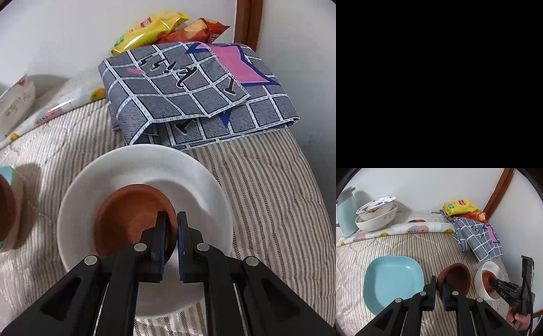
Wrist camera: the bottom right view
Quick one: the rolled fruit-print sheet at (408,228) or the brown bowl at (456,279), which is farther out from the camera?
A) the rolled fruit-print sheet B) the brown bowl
A
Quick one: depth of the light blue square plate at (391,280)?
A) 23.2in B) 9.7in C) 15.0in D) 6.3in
D
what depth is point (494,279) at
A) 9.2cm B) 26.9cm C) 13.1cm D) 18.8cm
D
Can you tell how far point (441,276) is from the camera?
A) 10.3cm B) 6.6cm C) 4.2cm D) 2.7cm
A
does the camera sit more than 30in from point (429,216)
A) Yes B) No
B
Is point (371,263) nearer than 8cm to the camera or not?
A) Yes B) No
B
